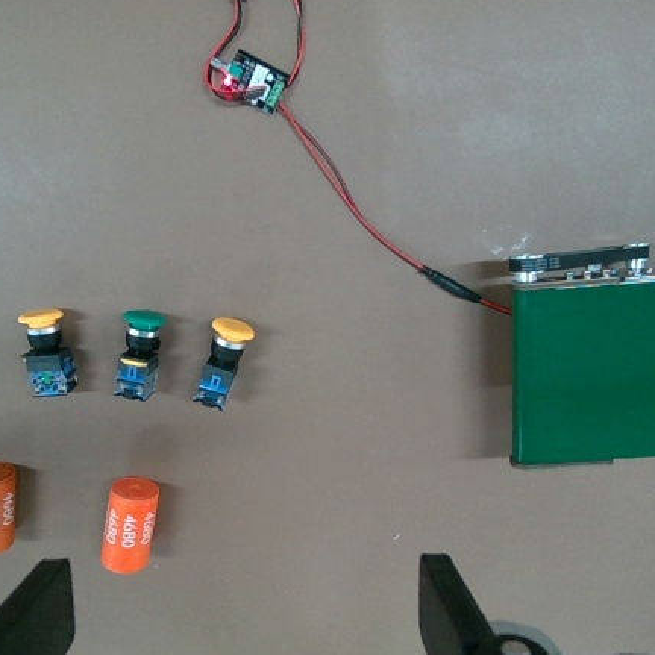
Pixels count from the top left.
> Report the depth value at the yellow-capped button at (x=237, y=332).
51.5cm from the camera.
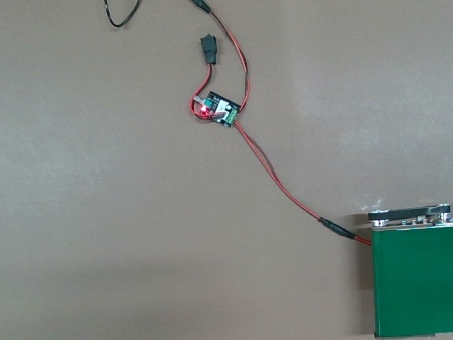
> Report the depth value at the small circuit board at (x=223, y=109).
55.9cm from the camera.
